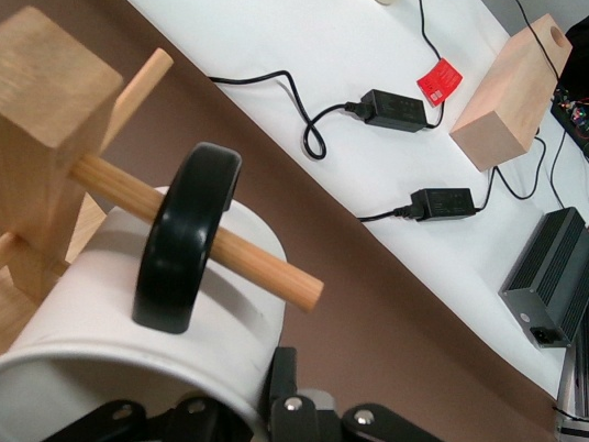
### If I'm looking through this camera, how far away is the surface at 48,282? Measure in mm.
approx. 269mm

### In the actual world, the surface at 48,282 is how far from the surface at 44,85? Measure in mm.
approx. 217mm

### What's the range from the camera to the surface at 587,152? Measure in mm.
approx. 987mm

